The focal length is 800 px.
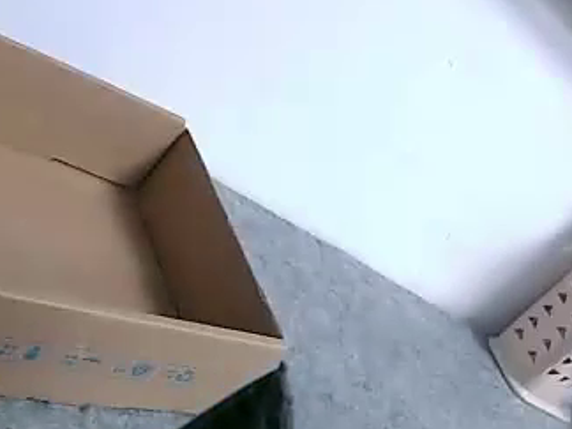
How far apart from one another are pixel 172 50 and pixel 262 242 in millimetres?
128

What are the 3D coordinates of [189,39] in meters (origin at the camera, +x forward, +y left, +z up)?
(0.462, 0.054, 0.098)

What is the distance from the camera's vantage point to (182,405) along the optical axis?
326 mm

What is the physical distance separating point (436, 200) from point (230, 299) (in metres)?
0.263

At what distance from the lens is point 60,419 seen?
0.285 metres

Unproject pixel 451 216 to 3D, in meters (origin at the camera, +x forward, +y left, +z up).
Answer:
(0.586, -0.122, -0.001)

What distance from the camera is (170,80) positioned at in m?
0.475

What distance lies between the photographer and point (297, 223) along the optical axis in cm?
56.3

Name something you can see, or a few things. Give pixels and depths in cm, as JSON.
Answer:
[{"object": "box", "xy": [39, 355], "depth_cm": 26.5}]

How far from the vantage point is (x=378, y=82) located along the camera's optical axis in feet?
1.649

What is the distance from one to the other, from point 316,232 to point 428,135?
0.105 m

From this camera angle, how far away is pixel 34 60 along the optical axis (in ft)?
1.181

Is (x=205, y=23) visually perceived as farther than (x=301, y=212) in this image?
No

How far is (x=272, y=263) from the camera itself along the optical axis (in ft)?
1.628

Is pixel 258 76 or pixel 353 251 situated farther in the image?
pixel 353 251

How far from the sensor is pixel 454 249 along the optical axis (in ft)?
1.997

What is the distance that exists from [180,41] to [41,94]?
0.111 meters

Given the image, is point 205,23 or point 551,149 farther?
point 551,149
